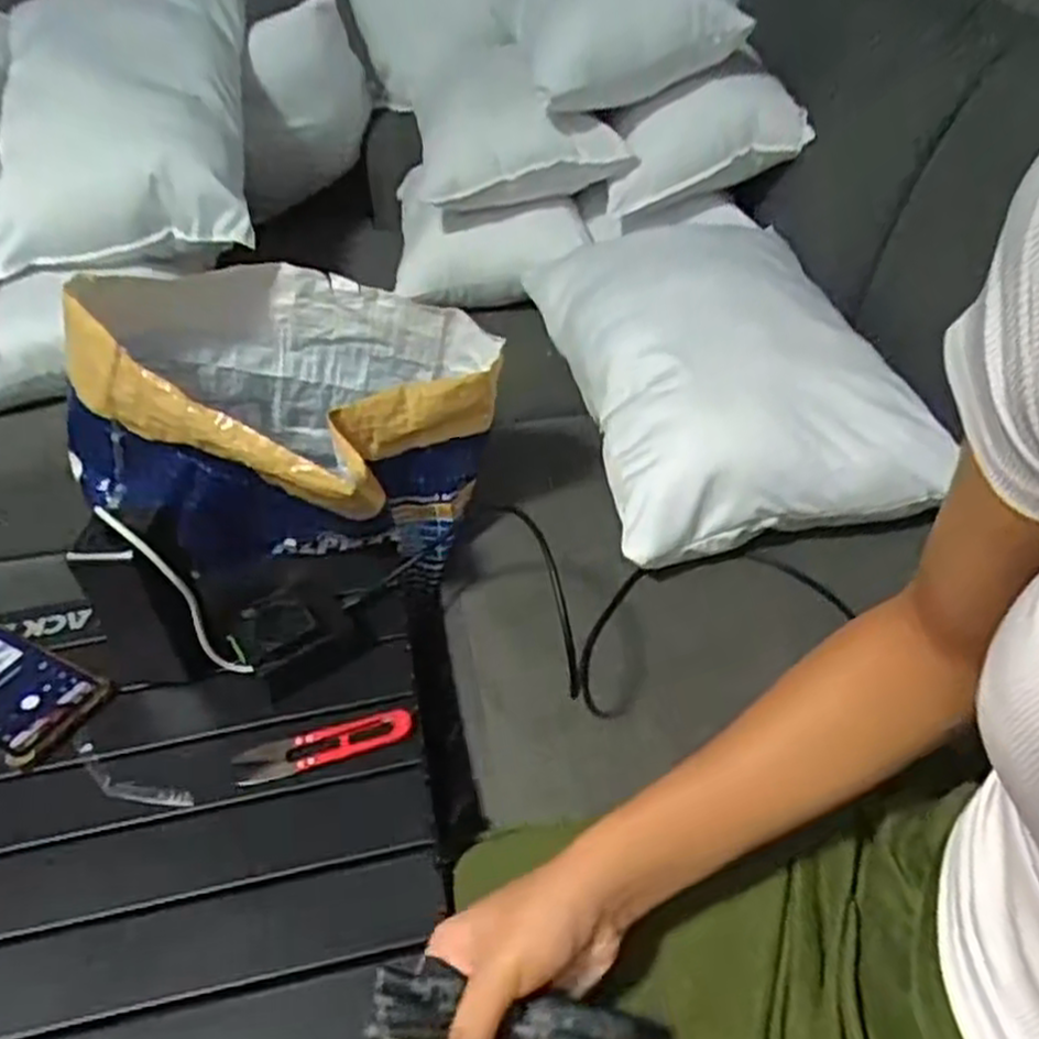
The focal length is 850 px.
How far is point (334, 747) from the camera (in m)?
0.569
